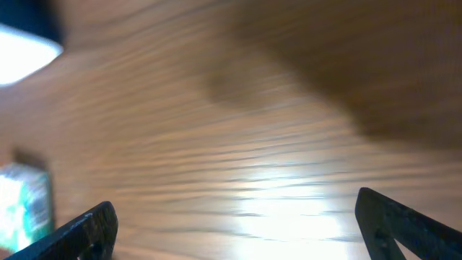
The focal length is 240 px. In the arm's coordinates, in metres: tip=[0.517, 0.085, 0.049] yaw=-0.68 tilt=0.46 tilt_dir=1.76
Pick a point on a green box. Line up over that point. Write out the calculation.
Green box: pixel (25, 202)
Spot straight below the gripper: (260, 173)
Gap right in the image ≈ -0.202 m
Gap up in the image ≈ -0.046 m
Image right, in the arm's axes = (cos(yaw), sin(yaw)) = (cos(-0.68), sin(-0.68)) = (0.778, -0.629)
Image up, in the arm's axes = (-sin(yaw), cos(yaw)) = (0.629, 0.778)
Move = gap right × image right + gap up × image up = -0.202 × (0.778, -0.629) + (-0.046) × (0.629, 0.778) = (-0.186, 0.091) m
Target = tip + move = (0.517, 0.085) + (-0.186, 0.091) = (0.331, 0.176) m
Distance to move = √((-0.186)² + 0.091²) = 0.207 m
Lined up to begin with (within 0.02 m)? 0.207 ≥ 0.02, so no
